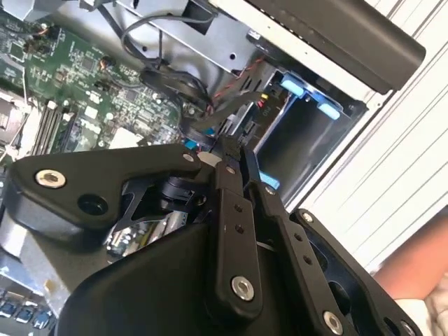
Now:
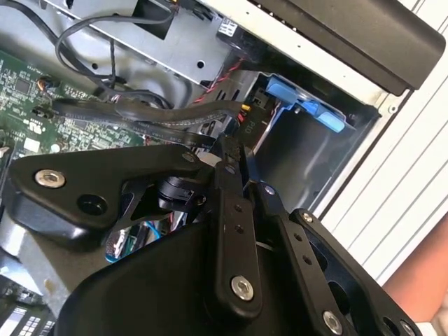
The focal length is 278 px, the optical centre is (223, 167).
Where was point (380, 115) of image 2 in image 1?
[368, 109]
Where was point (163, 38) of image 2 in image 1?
[204, 33]
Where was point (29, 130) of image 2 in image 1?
[89, 100]
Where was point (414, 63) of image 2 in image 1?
[397, 70]
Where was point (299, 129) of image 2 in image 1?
[311, 114]
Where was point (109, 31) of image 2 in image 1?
[162, 26]
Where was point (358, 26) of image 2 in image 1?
[354, 40]
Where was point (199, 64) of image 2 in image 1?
[231, 56]
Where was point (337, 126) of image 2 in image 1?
[334, 115]
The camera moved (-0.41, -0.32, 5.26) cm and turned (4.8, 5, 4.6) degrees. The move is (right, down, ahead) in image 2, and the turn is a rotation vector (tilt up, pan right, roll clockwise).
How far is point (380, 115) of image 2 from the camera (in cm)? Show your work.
In image 1: (368, 109)
Lens distortion: small
With the camera's turn undone = (368, 109) rotated by (-4.8, -5, -4.6) degrees = (333, 125)
Disparity in x = 333 - 380 = -47 px
Pixels from centre = 333 - 223 = 110 px
Depth = (focal length * move right - pixels from centre * move ahead) / disparity = (278 * (-0.41) - 110 * 5.26) / (-47) = (-113.98 - 578.6) / (-47) = -692.58 / (-47) = 14.7 cm
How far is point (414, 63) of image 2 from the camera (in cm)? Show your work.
In image 1: (397, 70)
Lens distortion: small
With the camera's turn undone = (397, 70) rotated by (-4.8, -5, -4.6) degrees = (354, 88)
Disparity in x = 354 - 414 = -60 px
Pixels from centre = 354 - 223 = 131 px
Depth = (focal length * move right - pixels from centre * move ahead) / disparity = (278 * (-0.41) - 131 * 5.26) / (-60) = (-113.98 - 689.06) / (-60) = -803.04 / (-60) = 13.4 cm
